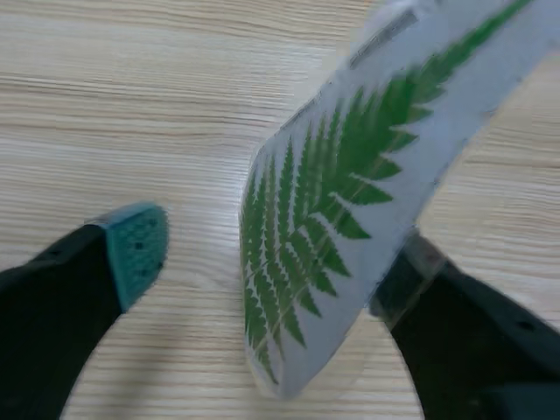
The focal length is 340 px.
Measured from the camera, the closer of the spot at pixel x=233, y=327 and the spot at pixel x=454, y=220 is the spot at pixel x=233, y=327.
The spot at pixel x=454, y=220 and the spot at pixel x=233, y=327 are 5.8 inches apart.
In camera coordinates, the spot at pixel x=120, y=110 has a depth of 8.4 inches.
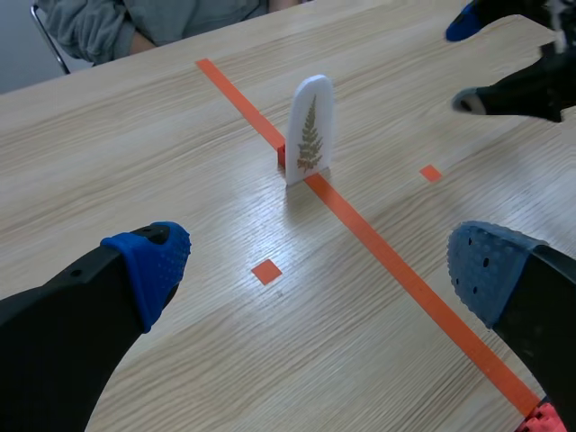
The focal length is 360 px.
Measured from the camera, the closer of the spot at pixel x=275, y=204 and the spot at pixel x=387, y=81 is the spot at pixel x=275, y=204.
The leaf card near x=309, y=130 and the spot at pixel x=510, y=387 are 10.7 inches apart.
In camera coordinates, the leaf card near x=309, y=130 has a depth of 12.8 inches.
